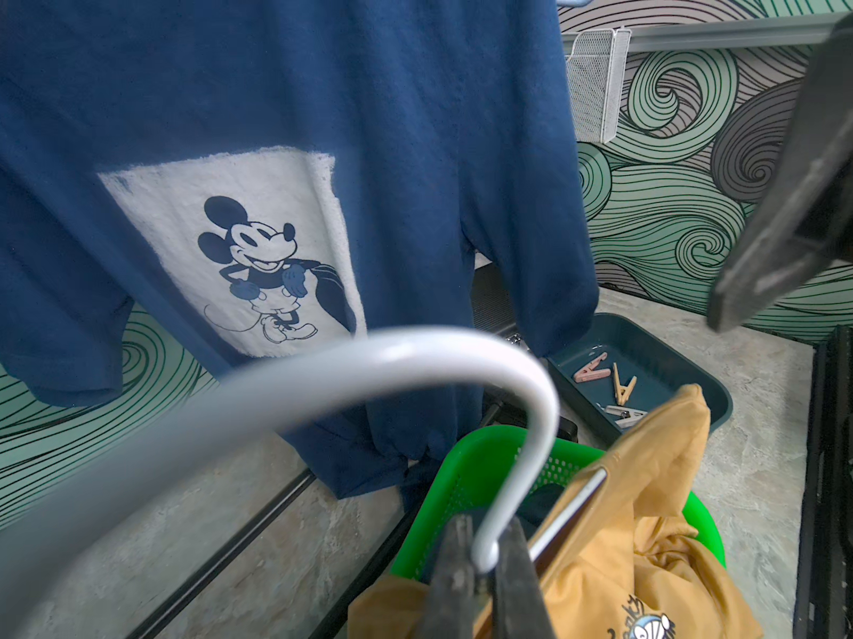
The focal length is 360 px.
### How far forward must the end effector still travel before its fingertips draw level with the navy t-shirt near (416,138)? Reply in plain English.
Something like 7.7 inches.

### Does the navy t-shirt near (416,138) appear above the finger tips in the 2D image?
Yes.

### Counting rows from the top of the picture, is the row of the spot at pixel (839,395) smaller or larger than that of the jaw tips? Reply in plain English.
The row number is smaller for the spot at pixel (839,395).

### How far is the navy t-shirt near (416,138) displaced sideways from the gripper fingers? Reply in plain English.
About 1.6 inches left, I think.

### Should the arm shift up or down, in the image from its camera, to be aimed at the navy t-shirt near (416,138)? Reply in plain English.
Up, in the camera frame.

